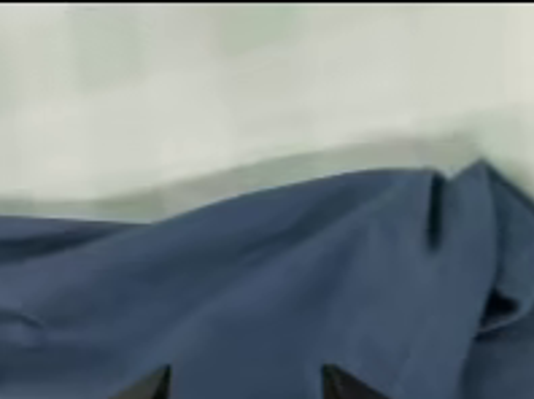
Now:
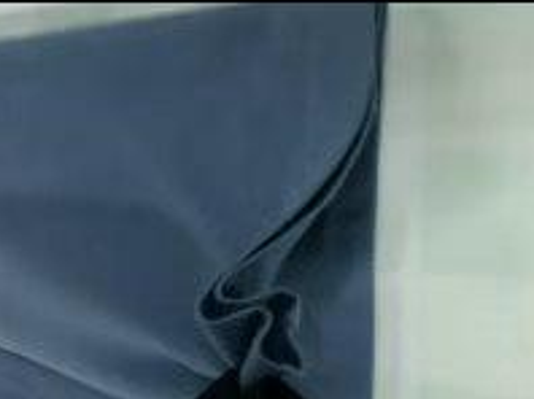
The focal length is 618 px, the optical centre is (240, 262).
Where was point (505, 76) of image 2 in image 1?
out of view
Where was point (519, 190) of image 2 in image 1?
out of view
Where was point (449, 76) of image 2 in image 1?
out of view
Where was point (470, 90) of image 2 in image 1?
out of view
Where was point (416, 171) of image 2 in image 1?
out of view
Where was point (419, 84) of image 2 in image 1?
out of view
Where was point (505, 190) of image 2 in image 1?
out of view
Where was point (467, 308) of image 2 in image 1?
out of view
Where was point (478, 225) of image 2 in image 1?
out of view
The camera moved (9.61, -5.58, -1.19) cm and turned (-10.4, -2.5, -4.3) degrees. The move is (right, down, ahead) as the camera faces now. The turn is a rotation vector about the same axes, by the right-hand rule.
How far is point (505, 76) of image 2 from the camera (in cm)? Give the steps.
In image 1: out of view, so can't triangulate
Depth by eye ≈ 19.2 cm
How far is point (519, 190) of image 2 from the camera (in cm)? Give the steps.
In image 1: out of view, so can't triangulate
Depth by eye ≈ 20.0 cm
